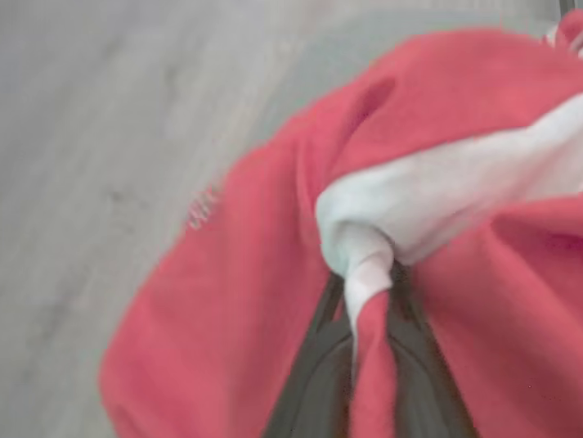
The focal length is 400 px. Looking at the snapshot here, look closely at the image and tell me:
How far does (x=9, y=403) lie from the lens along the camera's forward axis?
1.884 feet

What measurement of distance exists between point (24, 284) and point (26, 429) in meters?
0.22

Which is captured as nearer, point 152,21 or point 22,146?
point 22,146

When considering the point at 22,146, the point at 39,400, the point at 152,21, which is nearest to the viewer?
the point at 39,400

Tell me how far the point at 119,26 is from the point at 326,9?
1.488 ft

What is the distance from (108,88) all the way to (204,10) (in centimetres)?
27.9

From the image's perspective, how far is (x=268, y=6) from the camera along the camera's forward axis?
0.95 metres

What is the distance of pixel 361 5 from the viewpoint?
897mm

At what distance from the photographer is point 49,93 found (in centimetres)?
88.8

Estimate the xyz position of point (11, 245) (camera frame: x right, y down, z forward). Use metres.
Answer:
(-0.448, 0.044, 0.725)

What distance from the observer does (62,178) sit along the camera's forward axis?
2.569 feet

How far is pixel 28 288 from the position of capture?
2.224ft

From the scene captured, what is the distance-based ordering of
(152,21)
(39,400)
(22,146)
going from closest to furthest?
(39,400), (22,146), (152,21)

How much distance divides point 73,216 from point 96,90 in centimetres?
28.7

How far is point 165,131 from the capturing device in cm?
78.8

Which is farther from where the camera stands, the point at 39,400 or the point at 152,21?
the point at 152,21

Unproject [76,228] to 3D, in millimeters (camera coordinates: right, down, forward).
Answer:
(-347, 16, 724)

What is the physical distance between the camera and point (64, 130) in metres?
0.83

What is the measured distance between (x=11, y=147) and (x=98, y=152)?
6.60 inches

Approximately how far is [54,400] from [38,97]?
610 mm

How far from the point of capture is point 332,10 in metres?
0.91

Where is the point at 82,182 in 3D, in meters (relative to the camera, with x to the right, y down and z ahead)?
(-0.359, -0.063, 0.773)
